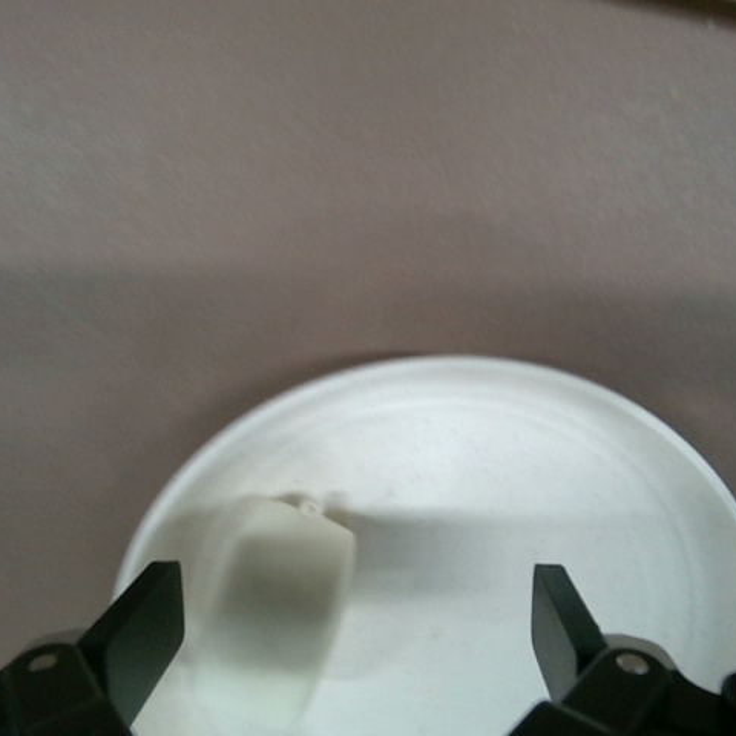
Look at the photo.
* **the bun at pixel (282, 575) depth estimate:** 169 millimetres.
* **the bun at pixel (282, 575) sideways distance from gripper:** 21 millimetres left.
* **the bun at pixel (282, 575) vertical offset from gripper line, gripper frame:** 5 millimetres up.
